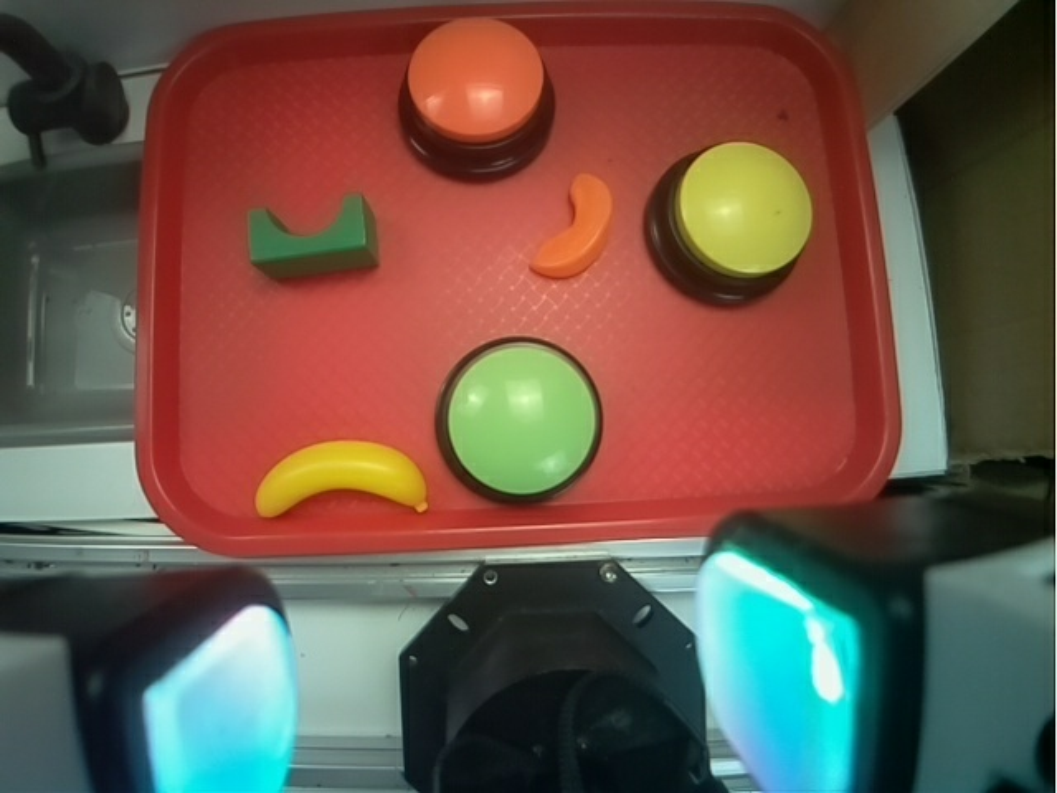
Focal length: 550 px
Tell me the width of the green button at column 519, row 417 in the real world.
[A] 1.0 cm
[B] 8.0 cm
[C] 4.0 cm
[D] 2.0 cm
B
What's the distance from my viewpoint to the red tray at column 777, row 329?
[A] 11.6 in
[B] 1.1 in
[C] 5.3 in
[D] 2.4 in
A
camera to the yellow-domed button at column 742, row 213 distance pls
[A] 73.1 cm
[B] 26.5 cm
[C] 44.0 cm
B
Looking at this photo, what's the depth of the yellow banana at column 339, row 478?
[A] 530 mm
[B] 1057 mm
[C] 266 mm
C
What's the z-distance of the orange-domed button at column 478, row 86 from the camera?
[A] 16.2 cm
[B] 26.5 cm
B
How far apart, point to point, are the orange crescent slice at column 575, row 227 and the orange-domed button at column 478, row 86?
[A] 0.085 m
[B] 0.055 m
A
